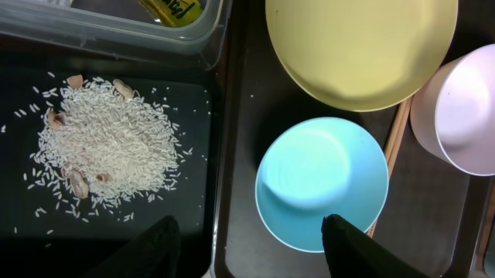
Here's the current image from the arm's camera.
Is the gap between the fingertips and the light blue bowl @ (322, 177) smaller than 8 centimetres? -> No
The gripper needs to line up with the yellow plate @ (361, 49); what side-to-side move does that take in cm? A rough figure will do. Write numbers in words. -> Right by eleven centimetres
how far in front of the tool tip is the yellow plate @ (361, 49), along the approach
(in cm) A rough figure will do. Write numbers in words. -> Nineteen centimetres
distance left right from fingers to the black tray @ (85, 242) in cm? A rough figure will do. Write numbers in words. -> Left by sixteen centimetres
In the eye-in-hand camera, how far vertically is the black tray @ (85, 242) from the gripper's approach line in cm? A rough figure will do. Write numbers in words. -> Down by twelve centimetres
